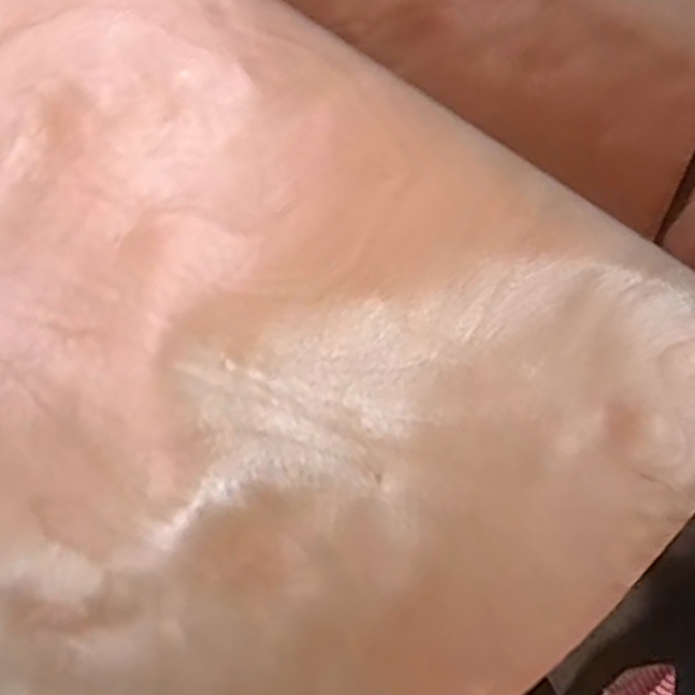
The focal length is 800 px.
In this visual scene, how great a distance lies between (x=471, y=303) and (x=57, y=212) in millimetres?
364

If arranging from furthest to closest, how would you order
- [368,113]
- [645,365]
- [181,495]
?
[181,495], [368,113], [645,365]

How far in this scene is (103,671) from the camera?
2.368 ft

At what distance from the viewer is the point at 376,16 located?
51.85 inches

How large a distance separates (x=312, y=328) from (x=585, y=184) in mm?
756

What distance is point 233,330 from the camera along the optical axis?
1.933 feet

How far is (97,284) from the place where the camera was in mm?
651

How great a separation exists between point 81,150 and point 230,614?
0.386 m

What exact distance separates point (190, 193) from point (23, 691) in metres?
0.479

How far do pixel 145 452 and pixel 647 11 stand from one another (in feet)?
3.656

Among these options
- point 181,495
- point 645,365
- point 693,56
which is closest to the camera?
point 645,365

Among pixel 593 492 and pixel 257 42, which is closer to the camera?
pixel 593 492

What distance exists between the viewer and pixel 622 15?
126.9 centimetres

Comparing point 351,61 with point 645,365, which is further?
point 351,61

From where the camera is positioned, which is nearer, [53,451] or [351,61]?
[351,61]

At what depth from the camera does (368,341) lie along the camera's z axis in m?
0.552

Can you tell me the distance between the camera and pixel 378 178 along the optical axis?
0.544 meters

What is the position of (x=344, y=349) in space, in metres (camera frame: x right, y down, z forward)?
(-0.001, 0.000, 0.561)

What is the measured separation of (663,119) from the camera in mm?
1159

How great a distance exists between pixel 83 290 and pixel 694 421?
0.466 meters

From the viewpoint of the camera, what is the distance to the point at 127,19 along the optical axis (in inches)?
25.14

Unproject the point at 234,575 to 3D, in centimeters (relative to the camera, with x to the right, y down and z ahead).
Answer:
(-8.1, 16.5, 62.7)

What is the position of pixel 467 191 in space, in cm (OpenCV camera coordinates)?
(8.0, -10.4, 51.8)
